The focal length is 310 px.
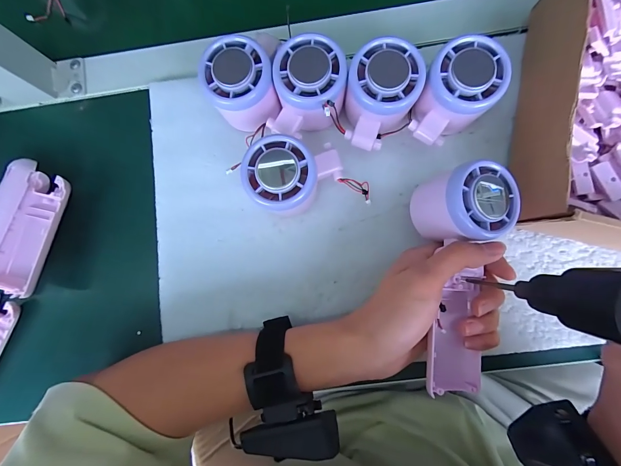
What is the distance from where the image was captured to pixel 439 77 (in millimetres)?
223

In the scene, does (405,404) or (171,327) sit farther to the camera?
(405,404)

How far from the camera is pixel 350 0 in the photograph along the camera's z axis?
819 mm

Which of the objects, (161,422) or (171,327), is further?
(171,327)

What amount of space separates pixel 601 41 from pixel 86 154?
43.1 cm

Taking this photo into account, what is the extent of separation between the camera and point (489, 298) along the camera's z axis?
8.39 inches

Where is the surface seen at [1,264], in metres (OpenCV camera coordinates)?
(-0.269, 0.027, 0.269)

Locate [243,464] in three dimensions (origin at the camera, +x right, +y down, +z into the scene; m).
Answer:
(-0.082, 0.285, 0.381)

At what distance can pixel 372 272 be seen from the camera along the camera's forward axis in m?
0.268

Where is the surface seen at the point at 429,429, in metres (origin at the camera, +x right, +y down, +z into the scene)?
(0.135, 0.223, 0.350)

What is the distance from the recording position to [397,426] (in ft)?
1.165

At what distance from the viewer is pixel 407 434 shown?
0.348m

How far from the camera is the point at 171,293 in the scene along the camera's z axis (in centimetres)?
27.6

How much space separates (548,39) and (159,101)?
0.334 m

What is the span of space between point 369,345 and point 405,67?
0.197m

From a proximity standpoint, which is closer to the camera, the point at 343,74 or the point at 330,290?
the point at 343,74

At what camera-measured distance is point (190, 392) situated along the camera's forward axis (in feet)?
0.768

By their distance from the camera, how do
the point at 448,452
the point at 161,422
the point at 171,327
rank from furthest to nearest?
1. the point at 448,452
2. the point at 171,327
3. the point at 161,422

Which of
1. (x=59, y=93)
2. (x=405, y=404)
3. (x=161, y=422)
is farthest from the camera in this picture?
(x=405, y=404)

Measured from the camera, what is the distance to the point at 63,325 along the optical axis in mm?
305

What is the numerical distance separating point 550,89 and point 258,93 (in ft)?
0.716

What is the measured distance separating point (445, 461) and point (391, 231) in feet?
0.852

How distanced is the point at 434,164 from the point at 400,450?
0.304 m
